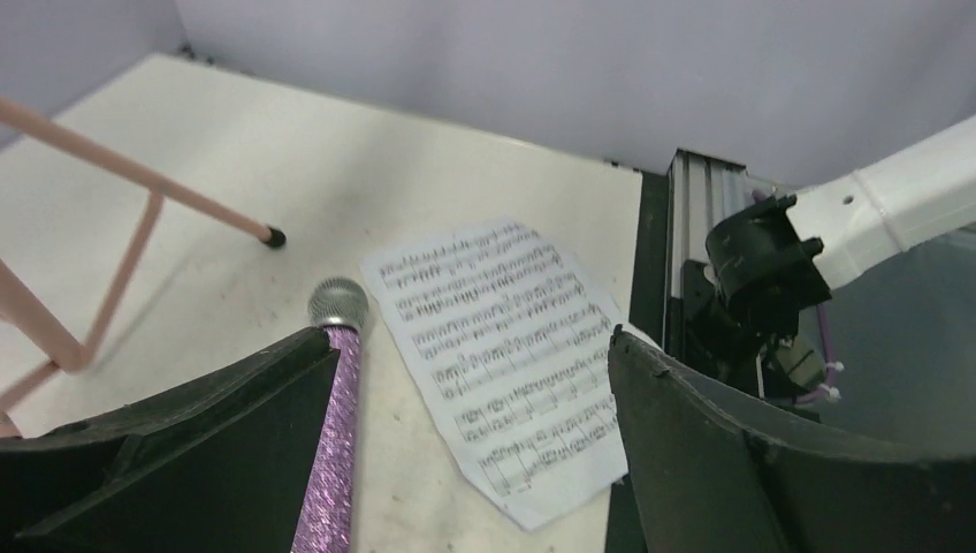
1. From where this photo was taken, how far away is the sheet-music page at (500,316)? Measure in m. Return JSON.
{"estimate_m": 0.475}
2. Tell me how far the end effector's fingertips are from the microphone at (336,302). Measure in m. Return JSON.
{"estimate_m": 0.283}
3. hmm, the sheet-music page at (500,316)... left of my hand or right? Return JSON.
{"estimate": "right"}
